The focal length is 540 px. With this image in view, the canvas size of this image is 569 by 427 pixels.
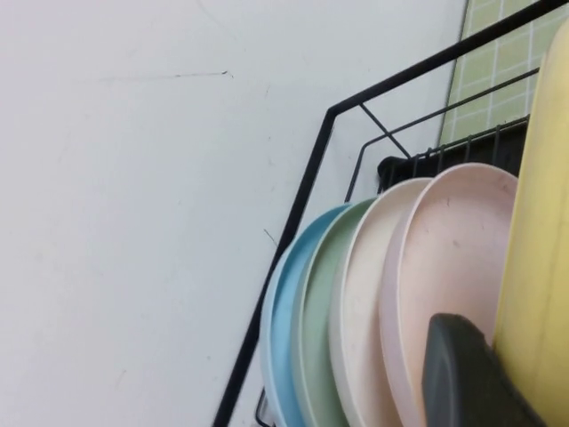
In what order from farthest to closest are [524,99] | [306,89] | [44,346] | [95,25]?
1. [524,99]
2. [306,89]
3. [95,25]
4. [44,346]

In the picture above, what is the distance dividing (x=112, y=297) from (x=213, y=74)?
185 millimetres

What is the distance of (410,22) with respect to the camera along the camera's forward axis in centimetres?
63.6

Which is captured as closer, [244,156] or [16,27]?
[16,27]

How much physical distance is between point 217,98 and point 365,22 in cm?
24.3

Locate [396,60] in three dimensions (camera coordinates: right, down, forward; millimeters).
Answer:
(129, -179, 601)

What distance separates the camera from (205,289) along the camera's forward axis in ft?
1.215

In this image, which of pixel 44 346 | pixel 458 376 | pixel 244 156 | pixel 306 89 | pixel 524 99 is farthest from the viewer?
pixel 524 99

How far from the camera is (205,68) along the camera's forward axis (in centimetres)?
40.4

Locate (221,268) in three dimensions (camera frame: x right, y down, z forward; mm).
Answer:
(-43, 34, 383)

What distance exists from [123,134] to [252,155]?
108mm

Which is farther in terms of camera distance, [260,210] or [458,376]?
[260,210]

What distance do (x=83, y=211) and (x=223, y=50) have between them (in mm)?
177

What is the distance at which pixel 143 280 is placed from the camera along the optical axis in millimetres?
341

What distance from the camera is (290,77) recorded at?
46.8 cm

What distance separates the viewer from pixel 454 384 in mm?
84

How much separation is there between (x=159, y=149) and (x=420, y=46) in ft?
1.333

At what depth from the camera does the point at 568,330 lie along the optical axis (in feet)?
0.310

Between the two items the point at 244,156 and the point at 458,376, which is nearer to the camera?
the point at 458,376

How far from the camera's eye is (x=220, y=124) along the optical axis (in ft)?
1.326

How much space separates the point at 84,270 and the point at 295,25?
0.966ft

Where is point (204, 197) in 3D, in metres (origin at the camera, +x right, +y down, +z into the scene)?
(-0.055, -0.017, 0.383)

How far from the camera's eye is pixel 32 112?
1.001ft
